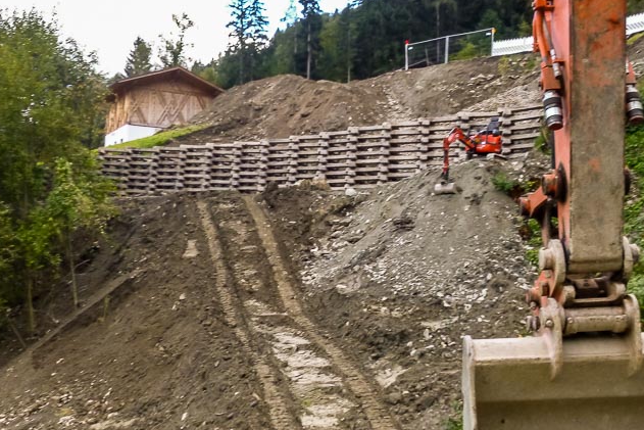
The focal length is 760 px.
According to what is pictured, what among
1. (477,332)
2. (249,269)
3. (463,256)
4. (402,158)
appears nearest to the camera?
(477,332)

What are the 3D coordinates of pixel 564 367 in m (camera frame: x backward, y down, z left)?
(-4.67, 0.95, -1.51)

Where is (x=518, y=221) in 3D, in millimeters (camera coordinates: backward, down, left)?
(-12031, 102, -3118)

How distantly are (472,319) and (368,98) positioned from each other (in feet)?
69.6

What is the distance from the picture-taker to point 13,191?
15447 mm

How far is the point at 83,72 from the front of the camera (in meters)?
19.1

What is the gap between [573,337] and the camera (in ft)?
15.3

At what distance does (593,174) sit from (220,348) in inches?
268

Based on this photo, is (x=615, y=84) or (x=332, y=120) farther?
(x=332, y=120)

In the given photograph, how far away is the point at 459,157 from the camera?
16534mm

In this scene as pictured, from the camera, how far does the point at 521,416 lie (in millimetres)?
4945

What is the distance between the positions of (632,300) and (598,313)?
0.72ft

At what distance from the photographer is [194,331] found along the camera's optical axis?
37.3ft

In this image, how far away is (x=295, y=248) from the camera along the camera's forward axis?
15.4 metres

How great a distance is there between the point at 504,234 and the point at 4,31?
39.9 feet

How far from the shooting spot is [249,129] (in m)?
29.2

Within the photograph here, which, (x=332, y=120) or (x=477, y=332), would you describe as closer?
(x=477, y=332)

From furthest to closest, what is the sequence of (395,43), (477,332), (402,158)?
(395,43) → (402,158) → (477,332)

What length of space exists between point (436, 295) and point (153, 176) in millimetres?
13094

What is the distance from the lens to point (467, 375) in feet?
15.7

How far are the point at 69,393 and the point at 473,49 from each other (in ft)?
82.1

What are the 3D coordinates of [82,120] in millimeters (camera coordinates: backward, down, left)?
(-17346, -2118, 5389)
